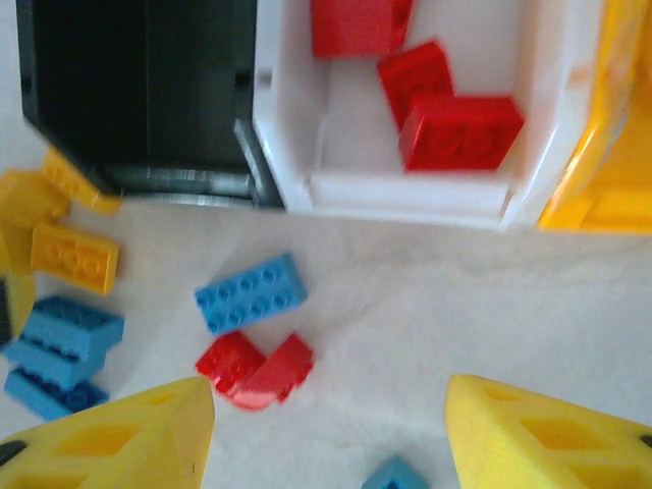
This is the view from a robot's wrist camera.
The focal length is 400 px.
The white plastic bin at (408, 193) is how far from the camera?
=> around 18.5 centimeters
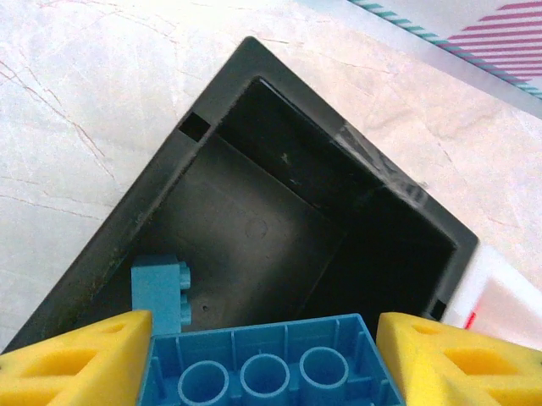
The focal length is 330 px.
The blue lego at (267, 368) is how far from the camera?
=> around 8.6 centimeters
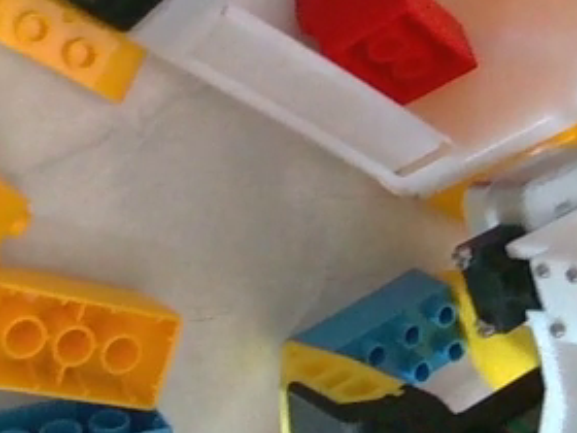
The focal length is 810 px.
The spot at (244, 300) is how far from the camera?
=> around 29.9 centimeters
